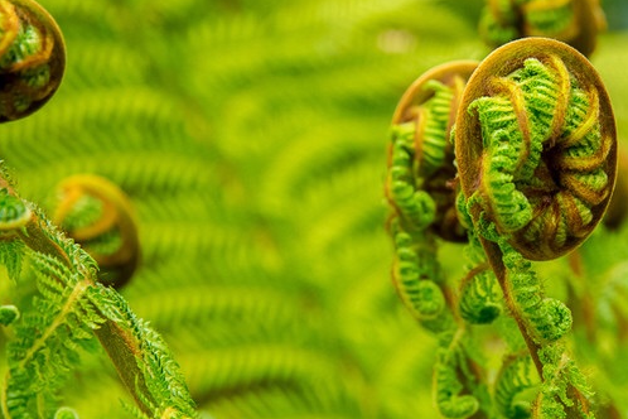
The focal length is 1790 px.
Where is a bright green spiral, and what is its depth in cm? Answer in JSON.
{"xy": [536, 147], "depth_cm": 41.8}
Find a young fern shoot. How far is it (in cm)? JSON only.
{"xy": [455, 313], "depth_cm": 50.1}
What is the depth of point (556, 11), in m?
0.554
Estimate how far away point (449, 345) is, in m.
0.495
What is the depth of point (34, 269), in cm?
44.6
